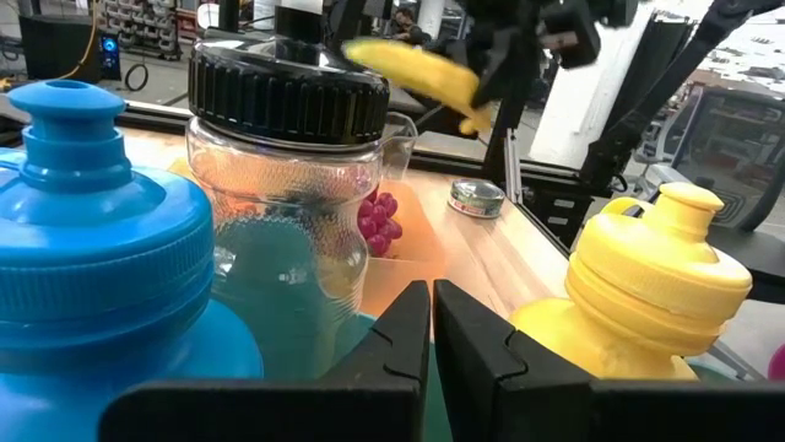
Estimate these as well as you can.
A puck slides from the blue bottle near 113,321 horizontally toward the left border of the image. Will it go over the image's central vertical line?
no
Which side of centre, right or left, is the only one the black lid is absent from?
right
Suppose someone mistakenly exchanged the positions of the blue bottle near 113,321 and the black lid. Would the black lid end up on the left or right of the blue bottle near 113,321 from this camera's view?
left
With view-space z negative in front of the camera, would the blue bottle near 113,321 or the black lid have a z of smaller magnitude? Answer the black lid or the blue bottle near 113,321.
the blue bottle
